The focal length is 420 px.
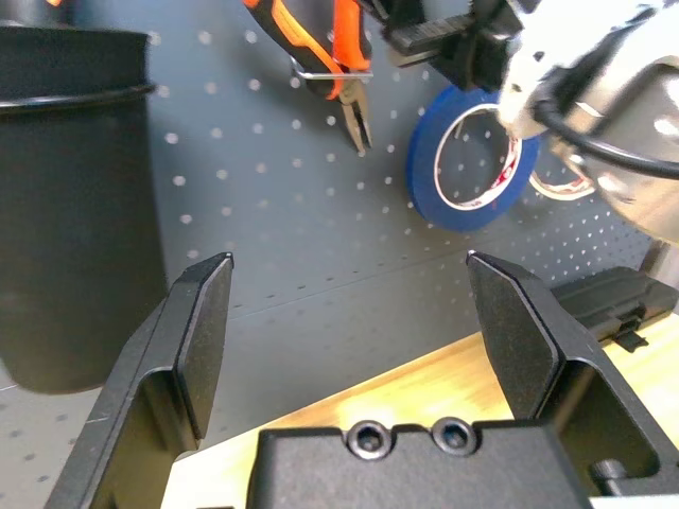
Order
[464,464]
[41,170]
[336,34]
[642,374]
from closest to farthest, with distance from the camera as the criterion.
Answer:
[464,464]
[41,170]
[336,34]
[642,374]

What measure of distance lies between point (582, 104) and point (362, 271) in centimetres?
21.8

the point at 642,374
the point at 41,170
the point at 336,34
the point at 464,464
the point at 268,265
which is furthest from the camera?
the point at 642,374

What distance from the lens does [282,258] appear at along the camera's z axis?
0.30 meters

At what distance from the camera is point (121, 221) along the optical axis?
140 millimetres

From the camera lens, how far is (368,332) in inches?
15.41

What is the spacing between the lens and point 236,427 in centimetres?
36.0

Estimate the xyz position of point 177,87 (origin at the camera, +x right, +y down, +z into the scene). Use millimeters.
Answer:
(-83, -88, 214)

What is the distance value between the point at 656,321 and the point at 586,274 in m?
0.10

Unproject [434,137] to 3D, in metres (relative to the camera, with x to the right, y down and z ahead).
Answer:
(0.069, -0.087, 0.302)

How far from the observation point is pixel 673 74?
0.13 m

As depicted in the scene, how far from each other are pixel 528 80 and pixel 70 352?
0.632 feet

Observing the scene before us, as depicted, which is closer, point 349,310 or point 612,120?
point 612,120

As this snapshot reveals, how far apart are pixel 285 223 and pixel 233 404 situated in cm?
16.4

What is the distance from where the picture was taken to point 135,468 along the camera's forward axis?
0.232 feet

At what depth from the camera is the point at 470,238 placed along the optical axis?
40.7 cm

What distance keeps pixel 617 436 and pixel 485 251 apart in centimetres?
37.1

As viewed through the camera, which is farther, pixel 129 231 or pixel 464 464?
pixel 129 231

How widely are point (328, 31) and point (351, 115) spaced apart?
0.05m

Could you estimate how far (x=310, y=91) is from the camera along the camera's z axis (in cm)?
25.4

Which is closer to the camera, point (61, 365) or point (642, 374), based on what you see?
point (61, 365)

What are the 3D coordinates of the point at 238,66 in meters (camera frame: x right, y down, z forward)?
(-0.054, -0.104, 0.225)

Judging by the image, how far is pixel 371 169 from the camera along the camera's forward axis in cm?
30.5
